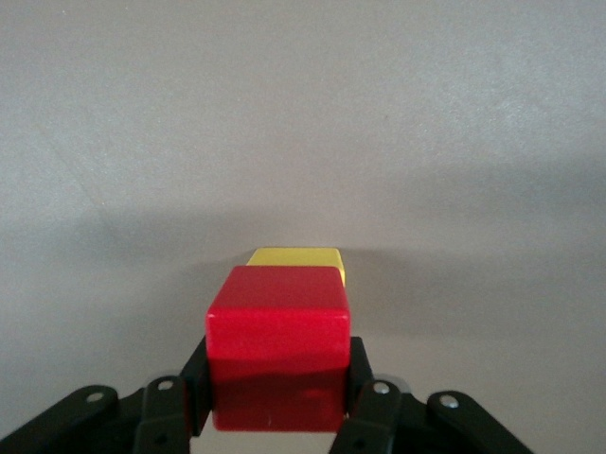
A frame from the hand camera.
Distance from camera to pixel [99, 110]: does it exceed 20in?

Nope

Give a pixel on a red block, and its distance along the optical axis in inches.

[277, 345], 5.0in

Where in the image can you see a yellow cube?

[295, 257]

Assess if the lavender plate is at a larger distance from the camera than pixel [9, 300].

No lavender plate in this image

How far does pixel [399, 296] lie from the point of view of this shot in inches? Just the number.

9.1

